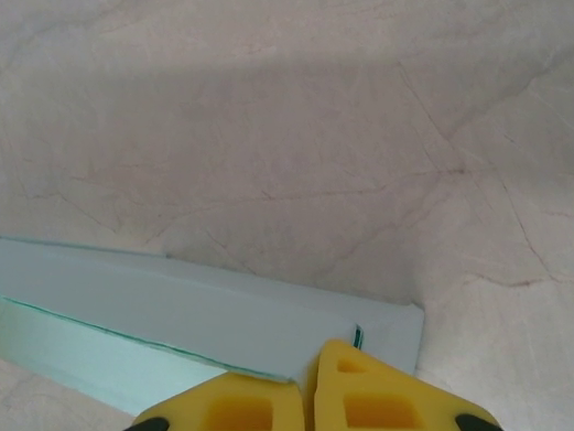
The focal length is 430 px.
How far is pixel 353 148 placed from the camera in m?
0.210

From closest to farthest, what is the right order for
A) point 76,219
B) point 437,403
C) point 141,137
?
point 437,403 < point 141,137 < point 76,219

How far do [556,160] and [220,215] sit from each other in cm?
16.6

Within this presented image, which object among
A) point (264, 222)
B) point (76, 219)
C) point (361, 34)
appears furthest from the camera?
point (76, 219)

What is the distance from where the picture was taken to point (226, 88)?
0.795 ft

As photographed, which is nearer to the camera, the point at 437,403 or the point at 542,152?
the point at 437,403

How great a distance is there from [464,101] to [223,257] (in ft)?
0.483

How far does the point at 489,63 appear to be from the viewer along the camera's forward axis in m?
0.182

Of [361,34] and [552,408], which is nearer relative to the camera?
[552,408]

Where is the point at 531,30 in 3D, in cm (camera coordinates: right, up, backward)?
(10.3, 7.8, -17.5)

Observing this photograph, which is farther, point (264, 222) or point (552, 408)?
point (264, 222)

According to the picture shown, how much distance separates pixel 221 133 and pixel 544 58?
161mm

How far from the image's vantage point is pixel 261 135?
0.233 m

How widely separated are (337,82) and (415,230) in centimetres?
8.3

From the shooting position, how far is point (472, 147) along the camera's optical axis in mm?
186

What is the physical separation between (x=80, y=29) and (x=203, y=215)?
0.163m

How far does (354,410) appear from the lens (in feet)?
0.233

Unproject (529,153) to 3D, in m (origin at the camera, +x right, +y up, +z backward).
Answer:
(0.102, 0.026, -0.176)

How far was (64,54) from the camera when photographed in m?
0.301

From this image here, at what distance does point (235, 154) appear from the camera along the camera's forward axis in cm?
24.0

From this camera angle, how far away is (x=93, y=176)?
0.950ft

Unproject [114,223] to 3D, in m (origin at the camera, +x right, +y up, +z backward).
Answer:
(-0.111, -0.005, -0.281)

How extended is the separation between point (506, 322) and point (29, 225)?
0.314m
